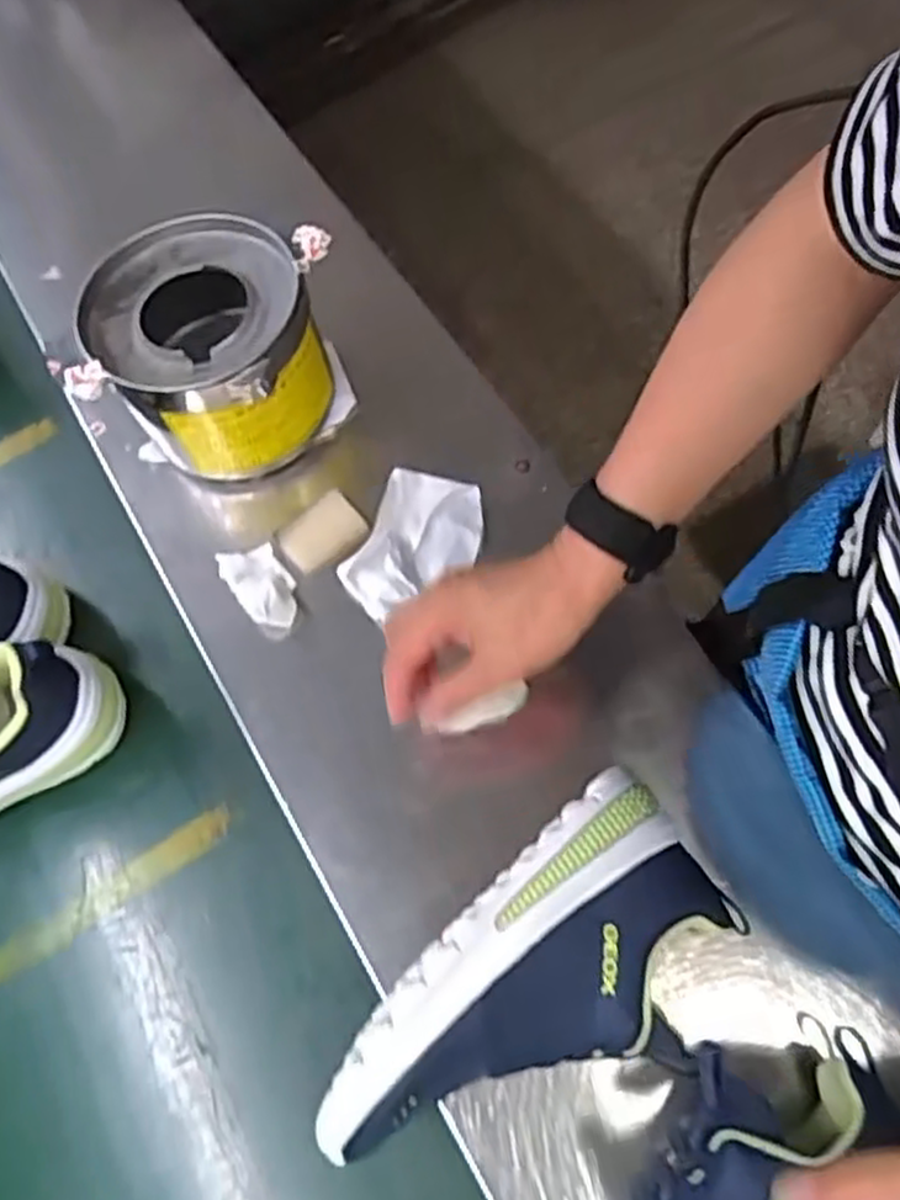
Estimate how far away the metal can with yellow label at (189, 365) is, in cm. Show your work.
Endpoints: (204, 213), (204, 481)
Real span ≈ 18.5 cm
Span in the image = 481 − 213 = 268 px
Focal length ≈ 880 px
Depth = focal length × real span / span in the image = 880 × 18.5 / 268 = 60.7 cm
